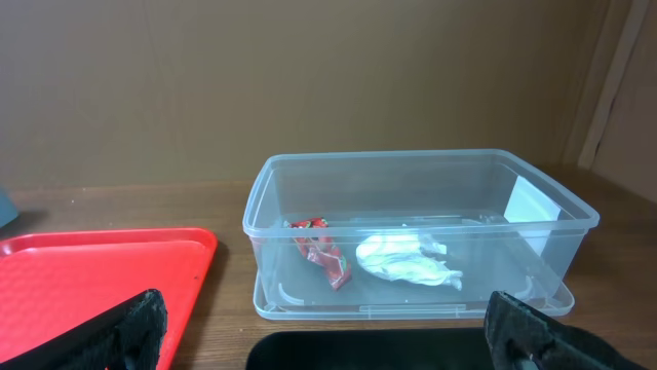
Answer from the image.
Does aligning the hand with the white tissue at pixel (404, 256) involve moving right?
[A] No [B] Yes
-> B
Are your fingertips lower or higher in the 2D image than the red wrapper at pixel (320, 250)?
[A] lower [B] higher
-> A
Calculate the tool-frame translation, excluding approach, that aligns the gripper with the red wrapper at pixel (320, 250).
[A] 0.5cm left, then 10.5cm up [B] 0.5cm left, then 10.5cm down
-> B
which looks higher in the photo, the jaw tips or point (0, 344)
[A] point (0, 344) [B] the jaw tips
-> B
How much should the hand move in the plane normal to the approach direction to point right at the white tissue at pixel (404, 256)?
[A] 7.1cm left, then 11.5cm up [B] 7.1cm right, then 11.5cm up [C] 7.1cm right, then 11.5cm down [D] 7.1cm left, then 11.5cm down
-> C
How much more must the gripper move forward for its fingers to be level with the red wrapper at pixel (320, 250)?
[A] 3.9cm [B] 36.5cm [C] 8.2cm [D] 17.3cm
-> D
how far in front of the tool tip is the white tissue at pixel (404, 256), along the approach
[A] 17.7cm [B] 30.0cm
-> A
